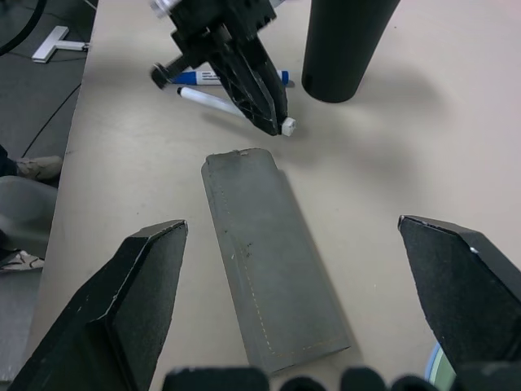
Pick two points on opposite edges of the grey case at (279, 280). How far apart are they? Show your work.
Physical span ≈ 15.5 cm
Endpoints: (245, 150), (301, 362)
Span in pixels = sqrt((301 - 245)^2 + (362 - 150)^2) = 219 px
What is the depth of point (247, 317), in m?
0.193
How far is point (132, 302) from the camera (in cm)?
6.6
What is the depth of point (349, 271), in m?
0.235
